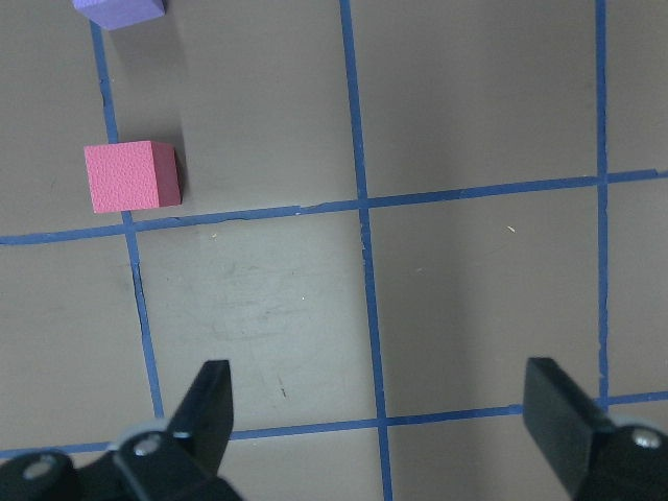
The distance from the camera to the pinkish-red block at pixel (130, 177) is 43 centimeters.
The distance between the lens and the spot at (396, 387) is 52 centimeters.
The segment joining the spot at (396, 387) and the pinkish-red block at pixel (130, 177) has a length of 34 centimeters.
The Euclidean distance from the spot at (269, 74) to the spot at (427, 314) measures 29 centimeters.
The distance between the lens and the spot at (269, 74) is 47 centimeters.
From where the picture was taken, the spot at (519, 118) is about 48 centimeters away.
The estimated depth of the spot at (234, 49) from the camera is 47 centimeters.
